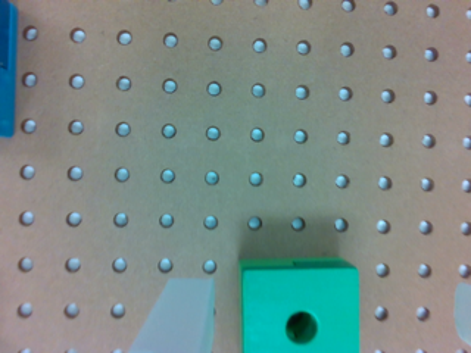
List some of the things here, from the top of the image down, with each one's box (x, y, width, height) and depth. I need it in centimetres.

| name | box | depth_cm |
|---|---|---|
| blue plastic object | [0, 0, 18, 137] | 23.8 |
| green block | [240, 259, 121, 94] | 23.2 |

